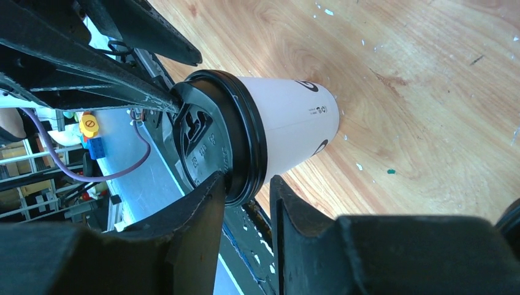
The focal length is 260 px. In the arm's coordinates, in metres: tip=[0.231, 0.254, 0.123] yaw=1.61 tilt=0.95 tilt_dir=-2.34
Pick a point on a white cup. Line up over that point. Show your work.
White cup: pixel (297, 106)
Where the gripper would land: (246, 177)
Offset right in the picture ≈ -0.002 m
Offset up in the picture ≈ 0.037 m
Picture right, in the arm's axes = (cos(yaw), sin(yaw)) = (cos(1.61), sin(1.61)) = (-0.039, 0.999)
Picture up, in the arm's axes = (-sin(yaw), cos(yaw)) = (-0.999, -0.039)
Move = offset right × picture right + offset up × picture up = -0.002 × (-0.039, 0.999) + 0.037 × (-0.999, -0.039) = (-0.037, -0.003) m
Target = tip + move = (0.231, 0.254) + (-0.037, -0.003) = (0.194, 0.251) m
Distance to move = √((-0.037)² + (-0.003)²) = 0.037 m
Lined up before moving (within 0.02 m)? 0.037 ≥ 0.02, so no
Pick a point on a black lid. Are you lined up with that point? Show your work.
Black lid: pixel (219, 134)
Where the gripper would land: (246, 177)
Offset right in the picture ≈ -0.010 m
Offset up in the picture ≈ 0.025 m
Picture right, in the arm's axes = (cos(yaw), sin(yaw)) = (cos(1.61), sin(1.61)) = (-0.039, 0.999)
Picture up, in the arm's axes = (-sin(yaw), cos(yaw)) = (-0.999, -0.039)
Move = offset right × picture right + offset up × picture up = -0.010 × (-0.039, 0.999) + 0.025 × (-0.999, -0.039) = (-0.025, -0.011) m
Target = tip + move = (0.231, 0.254) + (-0.025, -0.011) = (0.206, 0.243) m
Distance to move = √((-0.025)² + (-0.011)²) = 0.027 m
Lined up (within 0.02 m)? 0.027 ≥ 0.02, so no
